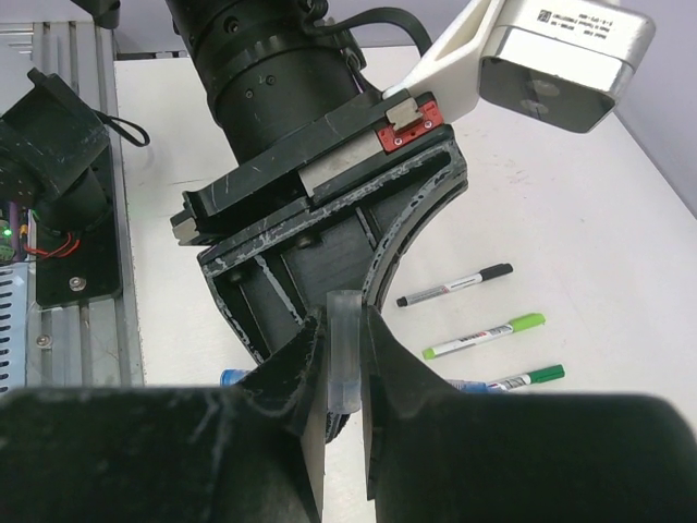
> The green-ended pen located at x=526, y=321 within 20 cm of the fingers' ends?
No.
